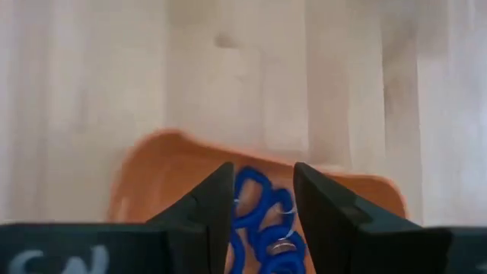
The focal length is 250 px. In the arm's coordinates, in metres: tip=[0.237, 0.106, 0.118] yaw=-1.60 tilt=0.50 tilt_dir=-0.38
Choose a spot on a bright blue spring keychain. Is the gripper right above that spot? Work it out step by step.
Bright blue spring keychain: at (283, 262)
Where the gripper would land: (230, 170)
Gap right in the image ≈ 0.046 m
Gap up in the image ≈ -0.083 m
Image right, in the arm's axes = (cos(yaw), sin(yaw)) = (cos(-1.60), sin(-1.60)) = (-0.029, -1.000)
Image up, in the arm's axes = (-sin(yaw), cos(yaw)) = (1.000, -0.029)
Move = gap right * image right + gap up * image up = 0.046 * (-0.029, -1.000) + (-0.083) * (1.000, -0.029) = (-0.084, -0.044) m
New position = tip + move = (0.237, 0.106) + (-0.084, -0.044) = (0.153, 0.062) m
Distance to move = sqrt((-0.084)^2 + (-0.044)^2) = 0.095 m
Lined up (within 0.02 m)? 0.095 >= 0.02, so no
